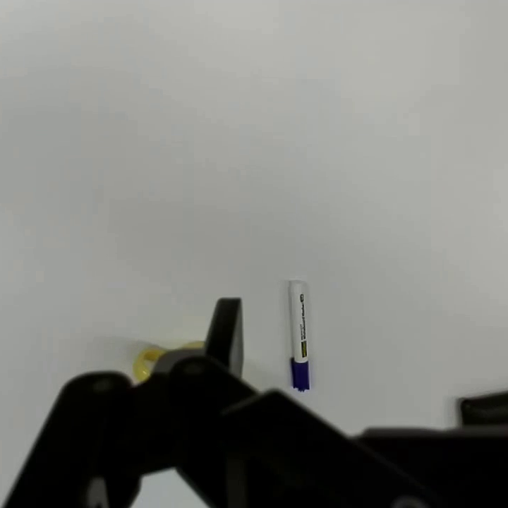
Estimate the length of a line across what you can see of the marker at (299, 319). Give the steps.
Actual size ≈ 13.0 cm
Edges: (298, 280), (301, 391)
Size in the image = √((301 - 298)² + (391 - 280)²) = 111 px
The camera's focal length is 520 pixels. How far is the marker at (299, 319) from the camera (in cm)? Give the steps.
Distance from the camera = focal length × actual size / size in the image = 520 × 13.0 / 111 = 60.9 cm
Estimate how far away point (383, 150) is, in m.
0.540
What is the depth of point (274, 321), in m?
0.583
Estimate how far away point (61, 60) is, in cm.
49.9
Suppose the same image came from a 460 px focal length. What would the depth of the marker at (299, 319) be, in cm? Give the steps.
Distance from the camera = focal length × actual size / size in the image = 460 × 13.0 / 111 = 53.9 cm
